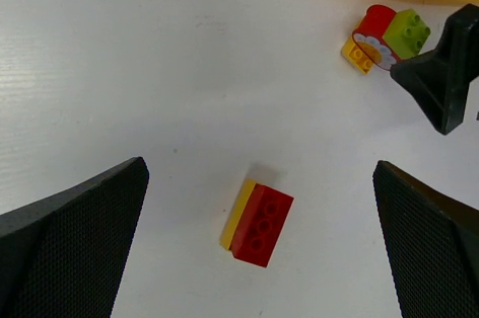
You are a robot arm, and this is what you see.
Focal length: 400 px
[request] Are the fingertips left or right of the lego at x=250, y=184 from this viewpoint?
[reply] right
[request] To put the lime green brick at x=408, y=32 where the small red plastic brick at x=261, y=223 is, should it go right or left in the photo?
[reply] left
[request] Moving the gripper 8.6in ahead, are its fingertips carried past the lego at x=250, y=184?
[reply] yes
[request] The lime green brick at x=408, y=32 doesn't move. Which direction in the frame, up or down, does the small red plastic brick at x=261, y=223 have to travel to reach it?
[reply] up
[request] Along the gripper's pointing axis, does a displacement of 1.1in leave the fingertips short of the plane level with the small red plastic brick at x=261, y=223?
[reply] yes
[request] Moving 5in along the pointing direction, do the gripper's fingertips overshoot the lime green brick at x=408, y=32?
[reply] no
